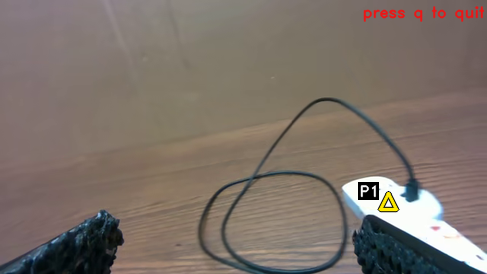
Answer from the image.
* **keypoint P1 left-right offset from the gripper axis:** 0.153 m right
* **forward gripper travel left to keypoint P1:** 0.134 m
